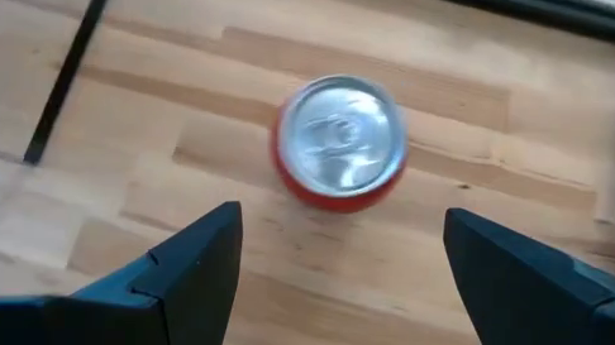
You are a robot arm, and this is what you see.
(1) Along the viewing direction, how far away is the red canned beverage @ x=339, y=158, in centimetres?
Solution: roughly 17.3 cm
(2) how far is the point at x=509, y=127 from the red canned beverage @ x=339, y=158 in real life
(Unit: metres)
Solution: roughly 0.192 m
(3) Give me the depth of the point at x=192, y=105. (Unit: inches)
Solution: roughly 12.1 in
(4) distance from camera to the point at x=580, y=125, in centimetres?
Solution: roughly 30.4 cm
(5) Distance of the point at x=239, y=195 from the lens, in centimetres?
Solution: roughly 29.5 cm
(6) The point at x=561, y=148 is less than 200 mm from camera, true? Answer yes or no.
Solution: no
